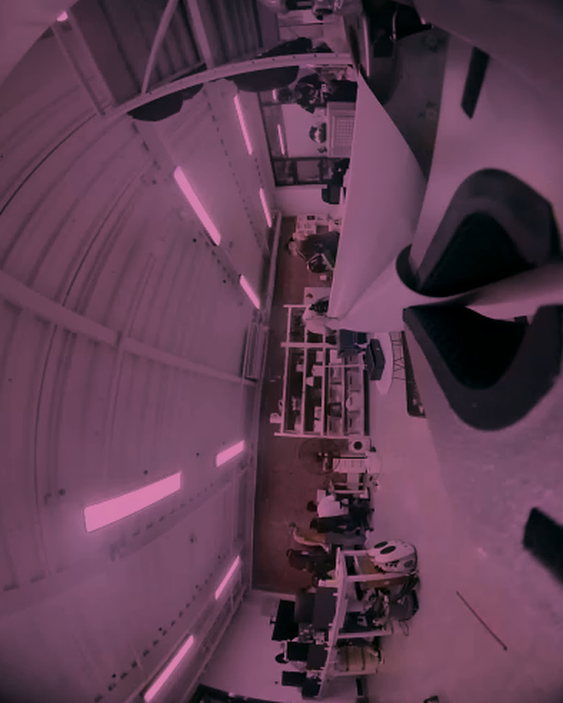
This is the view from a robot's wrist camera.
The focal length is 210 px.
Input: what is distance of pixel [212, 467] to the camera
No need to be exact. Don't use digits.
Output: Three hundred seventy-one centimetres
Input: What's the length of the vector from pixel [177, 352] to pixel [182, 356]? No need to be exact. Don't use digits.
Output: Eleven centimetres
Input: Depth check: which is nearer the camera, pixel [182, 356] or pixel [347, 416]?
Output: Pixel [182, 356]
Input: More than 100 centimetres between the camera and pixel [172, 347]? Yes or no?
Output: Yes
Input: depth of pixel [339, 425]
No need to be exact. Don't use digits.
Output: Four hundred forty-nine centimetres
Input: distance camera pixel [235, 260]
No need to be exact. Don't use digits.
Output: Four hundred sixteen centimetres
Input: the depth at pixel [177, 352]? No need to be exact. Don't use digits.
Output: Two hundred seventy-one centimetres
